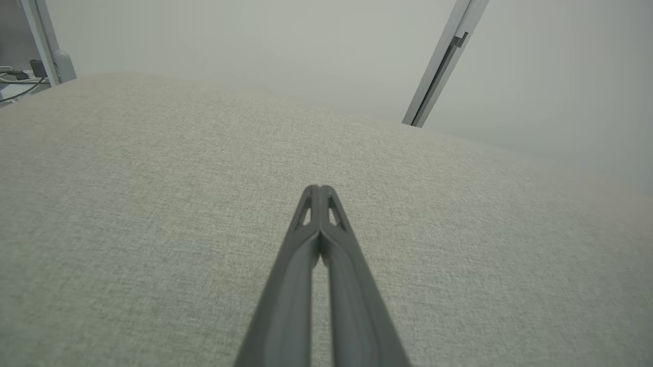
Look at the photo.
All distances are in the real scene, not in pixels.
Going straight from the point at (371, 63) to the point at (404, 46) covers 0.09 meters.
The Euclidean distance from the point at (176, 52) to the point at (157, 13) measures 0.09 meters.
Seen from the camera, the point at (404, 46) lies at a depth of 0.62 meters.
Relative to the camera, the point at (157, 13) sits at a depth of 0.59 meters.
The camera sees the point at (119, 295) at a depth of 0.14 meters.
